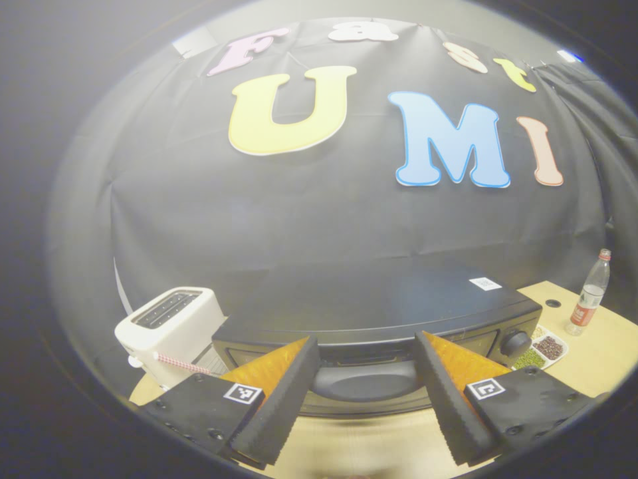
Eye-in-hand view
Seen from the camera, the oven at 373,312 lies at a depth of nineteen centimetres.
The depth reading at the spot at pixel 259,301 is twenty-four centimetres.
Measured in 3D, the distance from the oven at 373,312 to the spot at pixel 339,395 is ten centimetres.
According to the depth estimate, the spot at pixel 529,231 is forty-one centimetres from the camera.
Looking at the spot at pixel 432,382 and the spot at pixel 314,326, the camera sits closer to the spot at pixel 432,382.
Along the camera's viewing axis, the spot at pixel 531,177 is thirty-eight centimetres out.
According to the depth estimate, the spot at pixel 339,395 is eleven centimetres from the camera.
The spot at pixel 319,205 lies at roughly forty-seven centimetres from the camera.
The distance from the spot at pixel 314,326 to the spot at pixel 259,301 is nine centimetres.
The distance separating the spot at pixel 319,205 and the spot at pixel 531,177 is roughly sixty-eight centimetres.
